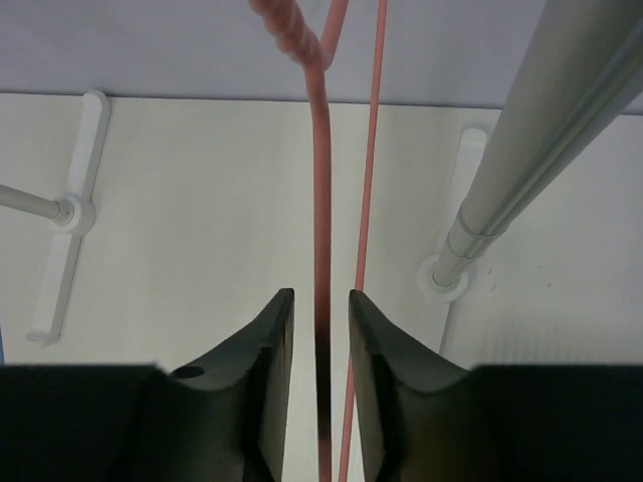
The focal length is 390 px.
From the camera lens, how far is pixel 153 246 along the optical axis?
0.545 m

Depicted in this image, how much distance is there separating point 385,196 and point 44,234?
0.502m

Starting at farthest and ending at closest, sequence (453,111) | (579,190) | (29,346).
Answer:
(29,346) → (453,111) → (579,190)

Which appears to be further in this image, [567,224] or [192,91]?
[192,91]

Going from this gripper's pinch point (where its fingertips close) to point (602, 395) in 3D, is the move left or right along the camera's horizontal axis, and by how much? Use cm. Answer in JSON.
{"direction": "right", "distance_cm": 2.5}

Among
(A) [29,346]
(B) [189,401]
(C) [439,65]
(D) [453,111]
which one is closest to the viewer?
(B) [189,401]

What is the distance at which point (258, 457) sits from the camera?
0.070 m

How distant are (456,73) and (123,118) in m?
0.475

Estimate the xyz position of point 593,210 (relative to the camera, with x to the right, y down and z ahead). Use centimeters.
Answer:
(31.0, -4.1, 45.1)

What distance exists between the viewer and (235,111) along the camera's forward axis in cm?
55.4

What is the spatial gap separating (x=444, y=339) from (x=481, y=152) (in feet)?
0.743

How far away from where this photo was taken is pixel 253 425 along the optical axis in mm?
65

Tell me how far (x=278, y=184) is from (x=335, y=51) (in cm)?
18.0

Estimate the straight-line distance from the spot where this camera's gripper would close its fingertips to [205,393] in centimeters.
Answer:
10.6

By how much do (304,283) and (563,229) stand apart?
12.31 inches

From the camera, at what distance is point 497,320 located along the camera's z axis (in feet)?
1.479

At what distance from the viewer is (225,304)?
20.18 inches

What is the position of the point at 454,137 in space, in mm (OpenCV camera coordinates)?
(162, -136, 493)

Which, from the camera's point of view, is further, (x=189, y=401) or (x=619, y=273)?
(x=619, y=273)

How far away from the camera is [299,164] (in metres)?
0.525

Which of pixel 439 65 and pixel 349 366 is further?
pixel 349 366

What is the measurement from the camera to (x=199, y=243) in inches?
20.97

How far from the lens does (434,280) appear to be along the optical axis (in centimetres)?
44.1

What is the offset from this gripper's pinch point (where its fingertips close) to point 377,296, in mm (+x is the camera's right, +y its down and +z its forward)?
(65, 43, 330)

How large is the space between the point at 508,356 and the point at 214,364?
0.443 metres

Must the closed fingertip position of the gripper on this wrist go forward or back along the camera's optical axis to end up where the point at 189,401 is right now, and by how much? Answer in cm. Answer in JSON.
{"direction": "back", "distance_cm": 10.6}

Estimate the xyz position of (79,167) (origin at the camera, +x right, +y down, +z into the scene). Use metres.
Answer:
(-0.357, -0.114, 0.566)
